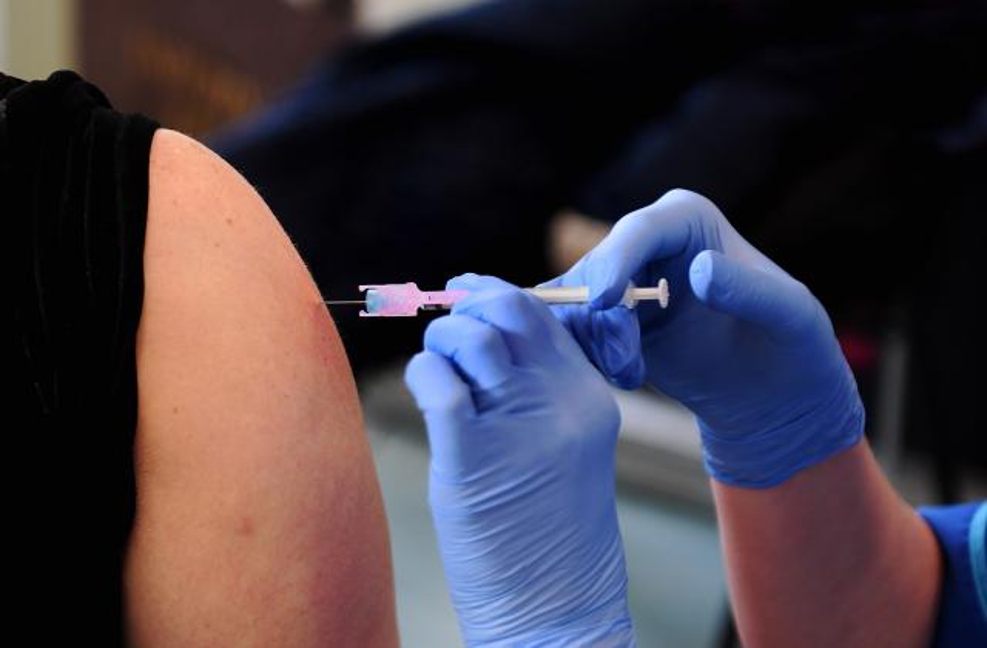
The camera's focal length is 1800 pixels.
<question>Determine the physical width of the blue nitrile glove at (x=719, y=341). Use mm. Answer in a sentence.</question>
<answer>To fit around the blue nitrile glove at (x=719, y=341), the fingers should spread 90 millimeters.</answer>
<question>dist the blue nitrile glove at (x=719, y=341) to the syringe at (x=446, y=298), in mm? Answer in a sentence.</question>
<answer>The real-world distance between the blue nitrile glove at (x=719, y=341) and the syringe at (x=446, y=298) is approximately 122 millimeters.</answer>
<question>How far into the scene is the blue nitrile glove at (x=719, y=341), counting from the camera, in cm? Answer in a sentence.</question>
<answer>The blue nitrile glove at (x=719, y=341) has a depth from the camera of 73.5 centimeters.</answer>
